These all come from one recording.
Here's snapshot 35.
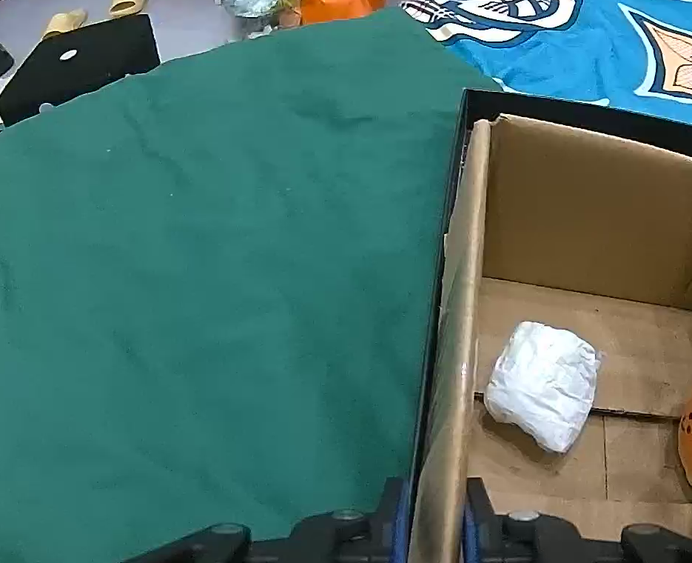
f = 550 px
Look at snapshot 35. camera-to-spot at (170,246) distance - 31.9 cm.
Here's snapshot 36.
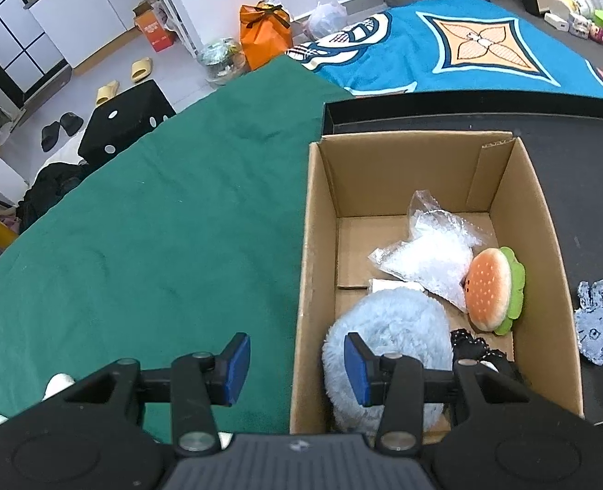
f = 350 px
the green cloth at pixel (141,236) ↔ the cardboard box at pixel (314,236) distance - 26.3 cm.
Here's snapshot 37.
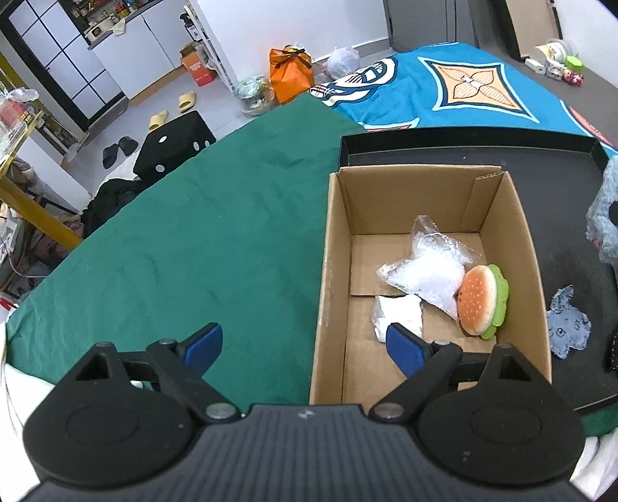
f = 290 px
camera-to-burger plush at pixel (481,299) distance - 19.6 cm.
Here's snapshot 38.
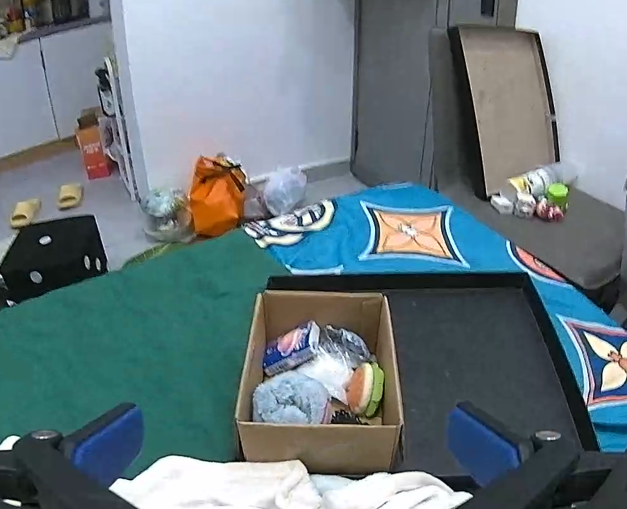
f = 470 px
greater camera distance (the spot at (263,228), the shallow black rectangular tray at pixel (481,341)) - The spot at (263,228).
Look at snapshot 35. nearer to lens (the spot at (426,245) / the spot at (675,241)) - The spot at (675,241).
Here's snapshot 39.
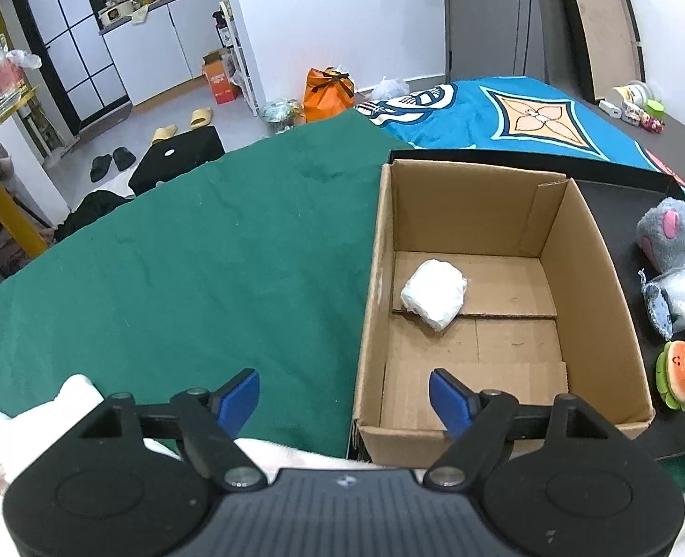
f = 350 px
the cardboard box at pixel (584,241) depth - 20.4 cm.
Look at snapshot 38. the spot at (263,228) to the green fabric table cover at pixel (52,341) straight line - 42.7 cm.
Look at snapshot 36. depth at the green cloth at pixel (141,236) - 38.2 cm.
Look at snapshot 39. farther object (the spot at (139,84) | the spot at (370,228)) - The spot at (139,84).
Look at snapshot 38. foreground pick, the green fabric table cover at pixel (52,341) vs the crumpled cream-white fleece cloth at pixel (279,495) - The crumpled cream-white fleece cloth.
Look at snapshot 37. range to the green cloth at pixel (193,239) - 38.9 cm.
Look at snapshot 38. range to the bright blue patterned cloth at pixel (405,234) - 85.4 cm.
